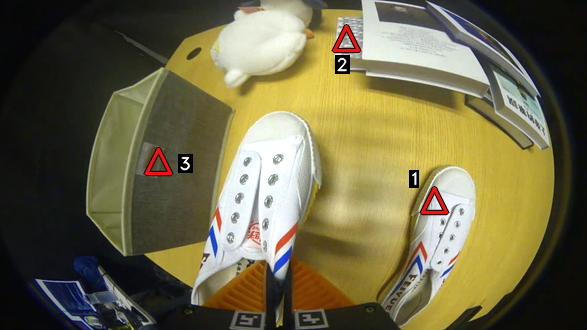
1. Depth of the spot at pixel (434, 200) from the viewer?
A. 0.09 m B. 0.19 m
B
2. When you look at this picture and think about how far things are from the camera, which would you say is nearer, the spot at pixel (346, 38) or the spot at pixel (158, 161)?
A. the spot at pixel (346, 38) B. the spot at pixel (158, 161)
B
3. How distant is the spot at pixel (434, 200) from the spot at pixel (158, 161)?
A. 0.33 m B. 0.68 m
A
